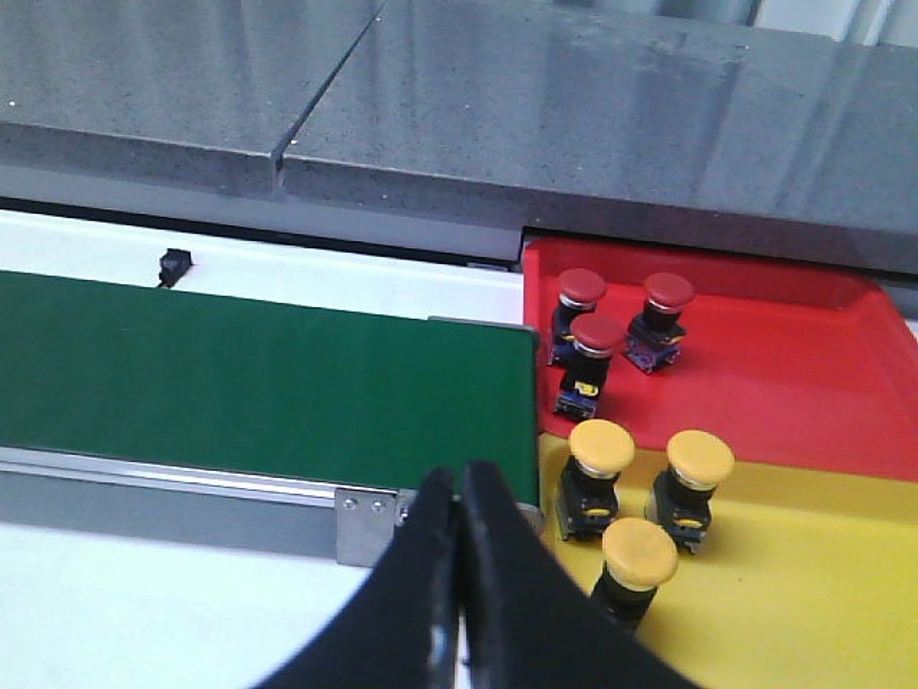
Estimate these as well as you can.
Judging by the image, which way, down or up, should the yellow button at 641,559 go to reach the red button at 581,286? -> Up
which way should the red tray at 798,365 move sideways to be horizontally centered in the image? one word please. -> Left
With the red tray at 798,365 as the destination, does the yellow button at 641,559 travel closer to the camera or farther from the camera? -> Farther
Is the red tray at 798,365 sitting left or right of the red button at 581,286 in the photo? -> Right
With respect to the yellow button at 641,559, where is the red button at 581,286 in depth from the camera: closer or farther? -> Farther
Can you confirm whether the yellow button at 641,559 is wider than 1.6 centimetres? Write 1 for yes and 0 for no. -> 1
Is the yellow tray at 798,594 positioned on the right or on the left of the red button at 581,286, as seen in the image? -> Right
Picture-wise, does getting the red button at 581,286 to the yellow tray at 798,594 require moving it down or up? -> Down
